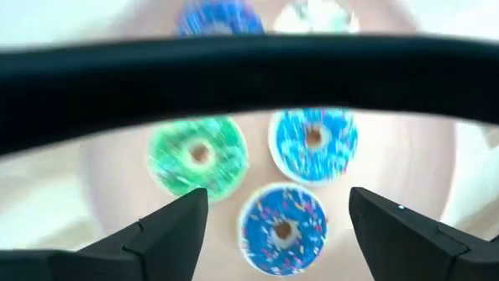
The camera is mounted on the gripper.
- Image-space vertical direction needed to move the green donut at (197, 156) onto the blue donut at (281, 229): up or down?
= down
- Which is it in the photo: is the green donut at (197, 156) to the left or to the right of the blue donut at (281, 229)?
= left
